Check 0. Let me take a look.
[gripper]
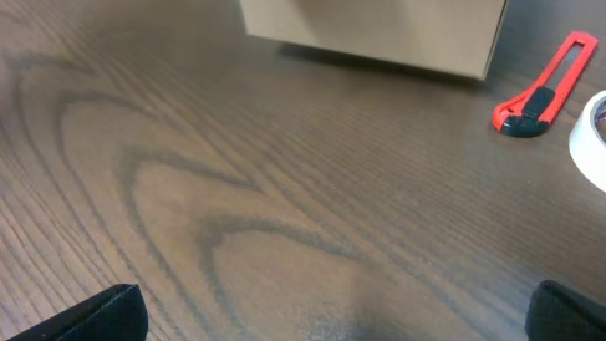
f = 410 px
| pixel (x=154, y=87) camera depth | 360 mm |
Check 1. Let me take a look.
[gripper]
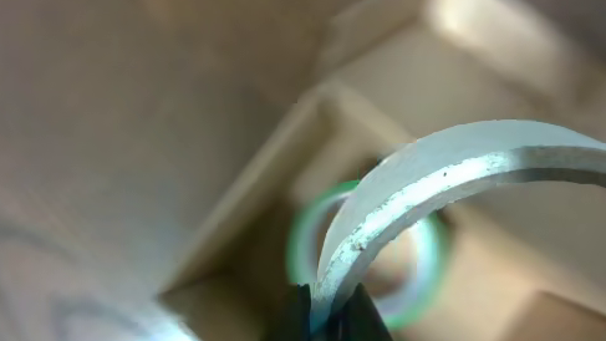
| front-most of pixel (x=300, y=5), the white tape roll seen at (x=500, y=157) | The white tape roll seen at (x=500, y=157) |
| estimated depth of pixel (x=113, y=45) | 330 mm |
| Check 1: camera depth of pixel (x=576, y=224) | 194 mm |
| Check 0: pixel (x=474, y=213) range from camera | 243 mm |
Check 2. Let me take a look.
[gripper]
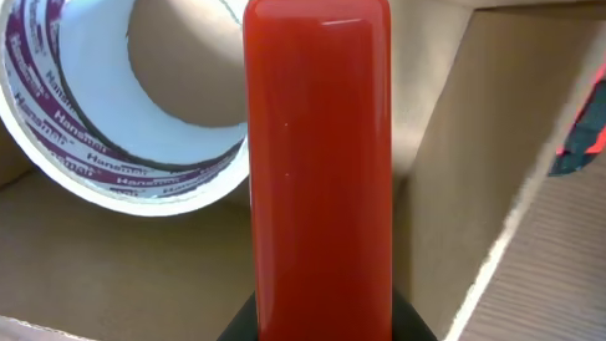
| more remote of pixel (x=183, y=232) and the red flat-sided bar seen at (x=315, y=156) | Pixel (x=183, y=232) |
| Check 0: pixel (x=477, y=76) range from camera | 280 mm |
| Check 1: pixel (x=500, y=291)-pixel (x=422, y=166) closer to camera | Pixel (x=422, y=166) |
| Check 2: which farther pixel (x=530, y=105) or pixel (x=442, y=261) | Pixel (x=442, y=261) |
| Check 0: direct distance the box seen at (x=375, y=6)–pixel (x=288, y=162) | 120 mm |
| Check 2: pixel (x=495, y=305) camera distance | 237 mm |
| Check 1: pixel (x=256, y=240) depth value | 298 mm |
